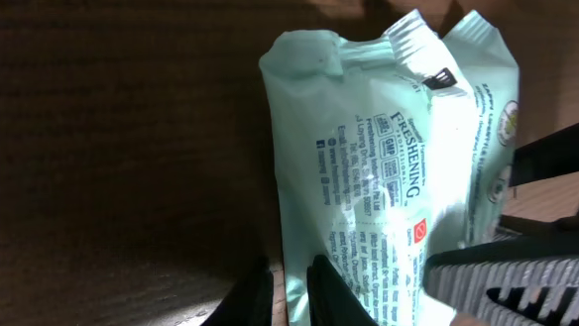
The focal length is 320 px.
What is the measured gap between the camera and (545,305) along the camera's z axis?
88 millimetres

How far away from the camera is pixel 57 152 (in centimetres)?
6.4

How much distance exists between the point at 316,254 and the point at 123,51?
0.221ft

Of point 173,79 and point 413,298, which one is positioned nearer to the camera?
point 173,79

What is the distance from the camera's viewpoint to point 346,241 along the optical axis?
0.08 metres

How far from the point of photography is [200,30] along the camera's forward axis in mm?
71

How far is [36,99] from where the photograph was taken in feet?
0.20

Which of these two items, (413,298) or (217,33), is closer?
(217,33)

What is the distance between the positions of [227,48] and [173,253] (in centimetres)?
5.2

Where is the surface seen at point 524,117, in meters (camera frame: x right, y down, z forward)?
(0.109, -0.021, 0.147)

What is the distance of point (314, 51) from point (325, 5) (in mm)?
19

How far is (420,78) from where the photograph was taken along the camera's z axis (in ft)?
0.28

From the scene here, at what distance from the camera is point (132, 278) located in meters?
0.08

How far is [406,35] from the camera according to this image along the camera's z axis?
3.29 inches

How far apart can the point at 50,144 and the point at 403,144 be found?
0.08 metres

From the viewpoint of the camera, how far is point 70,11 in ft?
0.19

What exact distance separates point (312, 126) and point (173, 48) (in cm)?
3.5

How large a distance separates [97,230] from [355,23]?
3.30 inches

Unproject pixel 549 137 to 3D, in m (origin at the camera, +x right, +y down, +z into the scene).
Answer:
(0.091, -0.009, 0.111)

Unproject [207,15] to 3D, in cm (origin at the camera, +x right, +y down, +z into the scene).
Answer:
(-1.8, -3.3, 7.1)
